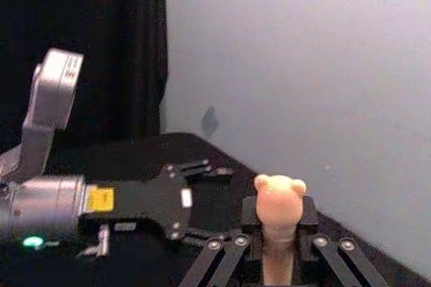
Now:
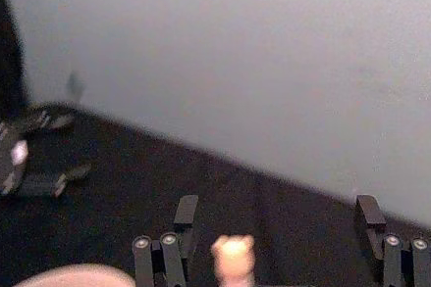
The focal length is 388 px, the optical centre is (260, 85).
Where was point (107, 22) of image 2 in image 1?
[257, 69]
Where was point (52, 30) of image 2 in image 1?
[200, 66]
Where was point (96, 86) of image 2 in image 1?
[230, 127]
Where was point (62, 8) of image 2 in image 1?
[215, 47]
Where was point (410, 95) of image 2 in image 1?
out of view
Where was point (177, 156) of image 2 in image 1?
hidden
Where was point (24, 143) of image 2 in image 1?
[185, 187]
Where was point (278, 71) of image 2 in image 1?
out of view
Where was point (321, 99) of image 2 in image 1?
out of view
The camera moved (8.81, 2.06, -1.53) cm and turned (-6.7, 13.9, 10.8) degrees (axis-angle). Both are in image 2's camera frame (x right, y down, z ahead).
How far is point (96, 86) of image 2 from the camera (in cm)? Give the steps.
Match in image 1: (230, 127)
Lens distortion: small
Corrected for the turn = (230, 127) rotated by (6.7, -13.9, -10.8) degrees = (137, 97)
Disparity in x = 137 - 96 = 41 px
Pixels from centre = 137 - 260 = -123 px
Depth = (focal length * move right - pixels from centre * move ahead) / disparity = (388 * 8.81 - (-123) * (-1.53)) / 41 = (3418.28 - 188.19) / 41 = 3230.09 / 41 = 78.8 cm
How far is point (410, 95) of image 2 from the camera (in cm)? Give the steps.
Match in image 1: out of view, so can't triangulate
Depth by eye ~ 42.4 cm
